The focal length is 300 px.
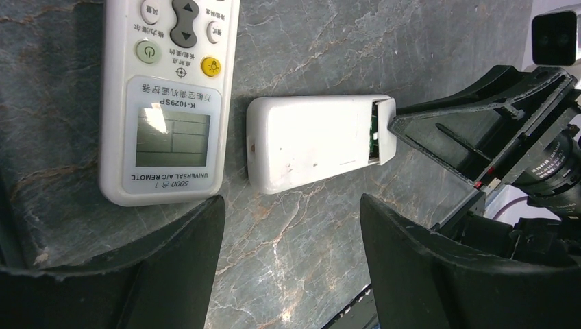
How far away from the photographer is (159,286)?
0.252ft

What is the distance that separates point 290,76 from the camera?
18.2 centimetres

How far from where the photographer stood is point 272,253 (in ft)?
0.660

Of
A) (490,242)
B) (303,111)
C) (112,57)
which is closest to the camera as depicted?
(112,57)

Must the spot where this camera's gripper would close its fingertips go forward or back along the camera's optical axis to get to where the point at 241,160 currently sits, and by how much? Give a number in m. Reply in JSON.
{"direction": "forward", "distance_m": 0.021}

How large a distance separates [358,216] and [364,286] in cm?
8.4

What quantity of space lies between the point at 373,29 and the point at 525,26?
0.477 m

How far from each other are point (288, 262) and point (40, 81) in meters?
0.171

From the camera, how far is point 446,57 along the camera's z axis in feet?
1.070

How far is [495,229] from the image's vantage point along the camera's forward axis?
41.7 cm

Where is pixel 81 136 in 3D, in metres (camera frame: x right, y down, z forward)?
(-0.085, -0.012, 0.117)

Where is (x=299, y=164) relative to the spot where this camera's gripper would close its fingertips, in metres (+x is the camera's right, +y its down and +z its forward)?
(0.005, -0.019, 0.027)

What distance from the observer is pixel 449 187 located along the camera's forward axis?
40.9 cm

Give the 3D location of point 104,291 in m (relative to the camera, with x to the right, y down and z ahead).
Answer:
(-0.036, 0.024, 0.055)

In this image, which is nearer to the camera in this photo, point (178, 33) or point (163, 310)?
point (163, 310)

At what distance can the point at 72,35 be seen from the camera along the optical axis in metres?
0.109

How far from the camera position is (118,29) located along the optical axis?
10.0 centimetres

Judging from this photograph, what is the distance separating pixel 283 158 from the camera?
6.56 inches

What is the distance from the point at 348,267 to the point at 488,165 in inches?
5.67

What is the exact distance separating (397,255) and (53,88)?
0.136 metres

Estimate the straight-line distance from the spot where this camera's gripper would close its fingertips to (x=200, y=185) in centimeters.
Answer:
4.5

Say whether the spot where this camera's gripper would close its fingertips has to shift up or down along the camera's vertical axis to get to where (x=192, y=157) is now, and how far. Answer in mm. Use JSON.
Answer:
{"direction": "up", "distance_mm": 22}

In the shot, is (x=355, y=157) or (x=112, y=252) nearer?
(x=112, y=252)

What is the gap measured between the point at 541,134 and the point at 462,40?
180 mm

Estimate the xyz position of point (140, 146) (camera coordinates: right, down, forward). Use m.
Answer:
(-0.058, -0.007, 0.111)

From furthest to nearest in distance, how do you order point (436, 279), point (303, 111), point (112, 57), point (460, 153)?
point (460, 153) > point (303, 111) > point (112, 57) > point (436, 279)
